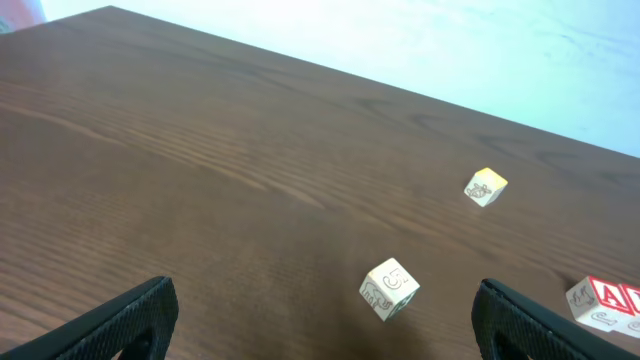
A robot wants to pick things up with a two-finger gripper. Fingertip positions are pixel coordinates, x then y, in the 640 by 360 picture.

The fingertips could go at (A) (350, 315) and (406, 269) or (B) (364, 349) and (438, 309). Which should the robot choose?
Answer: A

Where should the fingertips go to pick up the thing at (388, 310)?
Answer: [[341, 304], [415, 276]]

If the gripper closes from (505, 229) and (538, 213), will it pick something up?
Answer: No

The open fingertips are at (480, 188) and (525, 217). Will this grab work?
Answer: No

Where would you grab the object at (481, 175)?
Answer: [[453, 186], [508, 197]]

